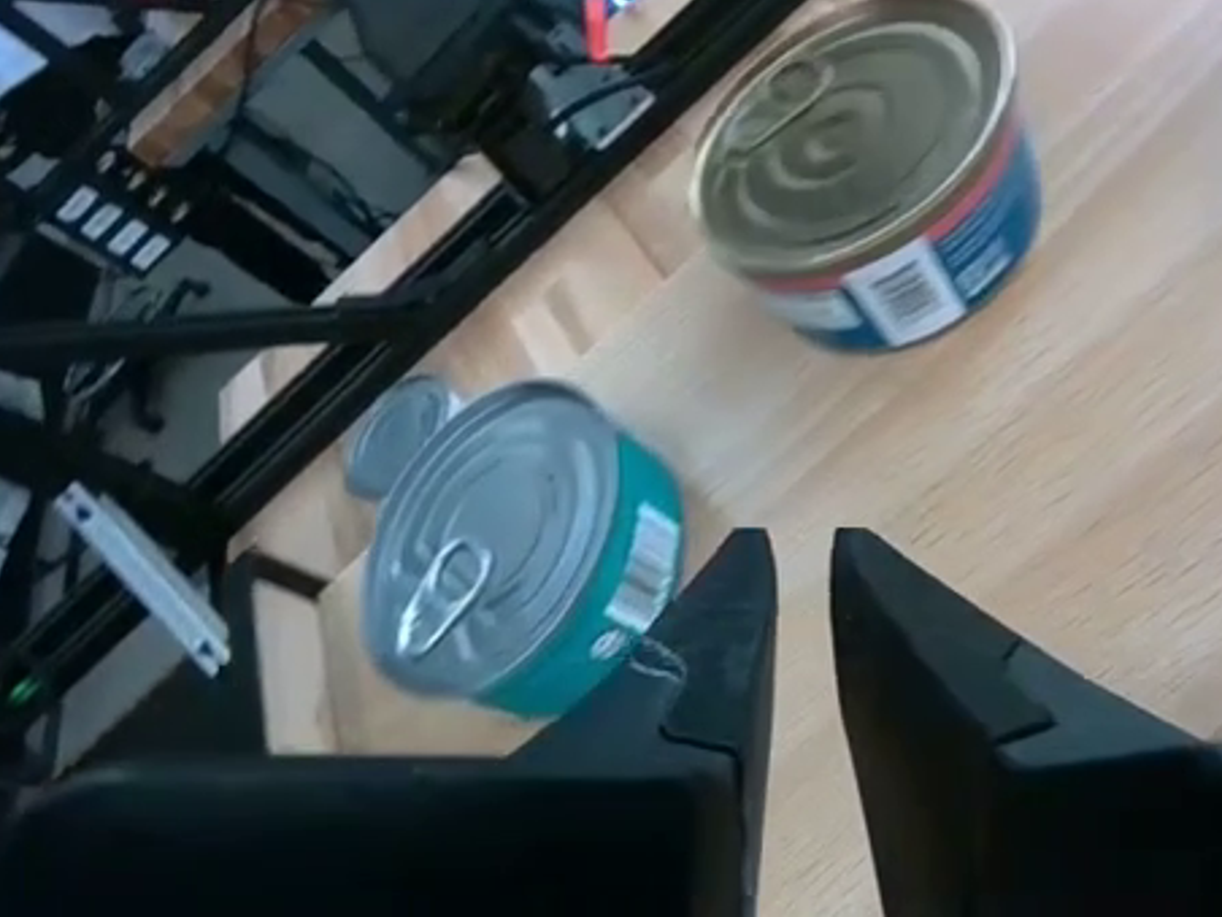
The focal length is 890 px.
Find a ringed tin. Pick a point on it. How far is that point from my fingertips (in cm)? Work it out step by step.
Where the fingertips would meet: pixel (817, 576), depth ≈ 10.9 cm
Ringed tin: pixel (866, 169), depth ≈ 20.1 cm
Forward = object depth − fingertip depth = 20.1 − 10.9 = 9.2 cm
Right of the fingertips ≈ 2.0 cm
Down from the fingertips ≈ -7.7 cm
Distance = √(forward² + right² + down²) = √(9.2² + 2.0² + (-7.7)²) = 12.2 cm
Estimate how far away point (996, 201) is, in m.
0.20
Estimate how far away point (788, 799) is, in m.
0.18
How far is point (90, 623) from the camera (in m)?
0.65
